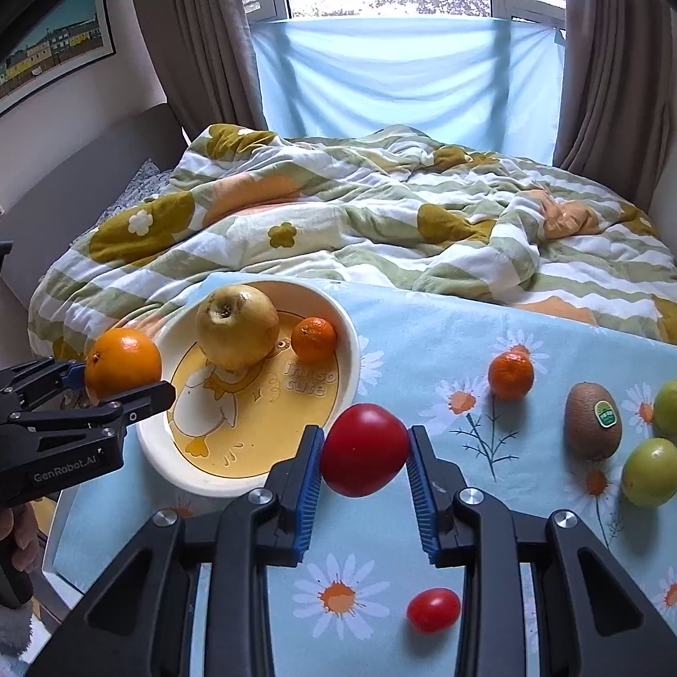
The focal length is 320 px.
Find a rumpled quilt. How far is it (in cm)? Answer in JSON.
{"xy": [361, 219], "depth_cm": 65.8}
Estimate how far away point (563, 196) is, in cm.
75.4
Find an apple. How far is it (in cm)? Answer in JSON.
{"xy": [237, 325], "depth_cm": 22.9}
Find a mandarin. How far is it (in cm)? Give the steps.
Position in the image: (313, 339)
Edges: (314, 316), (314, 366)
Span in pixels = 366 − 316 = 50 px
Physical span ≈ 4.0 cm
Distance from the camera = focal length × physical span / span in pixels = 320 × 4.0 / 50 = 25.6 cm
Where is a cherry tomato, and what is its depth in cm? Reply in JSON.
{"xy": [433, 610], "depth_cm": 13.9}
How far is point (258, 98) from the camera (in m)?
1.002
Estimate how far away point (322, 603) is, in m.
0.164
